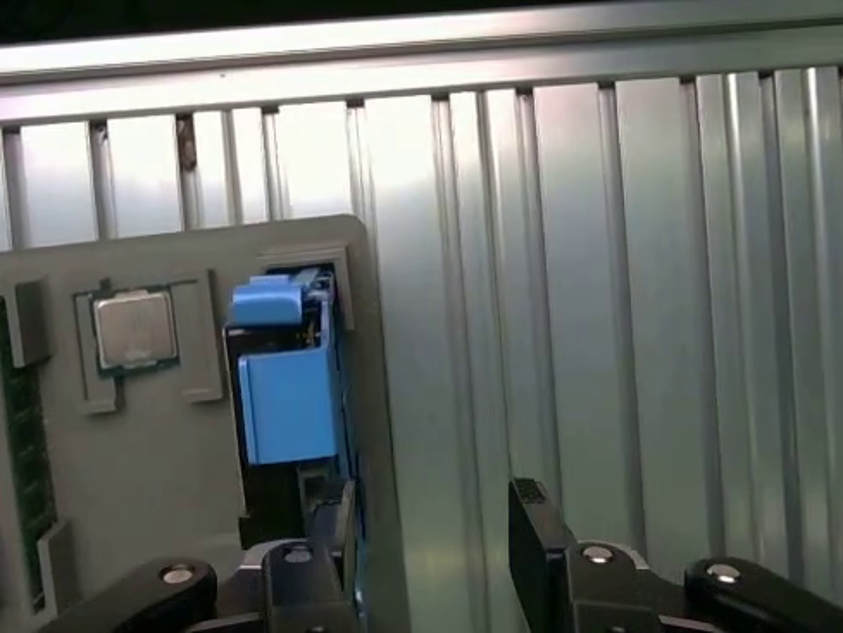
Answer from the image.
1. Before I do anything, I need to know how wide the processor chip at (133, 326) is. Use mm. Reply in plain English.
The estimated width of the processor chip at (133, 326) is 33 mm.
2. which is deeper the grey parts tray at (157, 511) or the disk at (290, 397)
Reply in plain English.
For the grey parts tray at (157, 511) versus the disk at (290, 397), the deeper object is the grey parts tray.
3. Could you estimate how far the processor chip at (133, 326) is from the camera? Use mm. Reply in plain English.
The depth of the processor chip at (133, 326) is 299 mm.
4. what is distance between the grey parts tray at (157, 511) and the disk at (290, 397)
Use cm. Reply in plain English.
Going straight from the grey parts tray at (157, 511) to the disk at (290, 397) covers 19.4 cm.
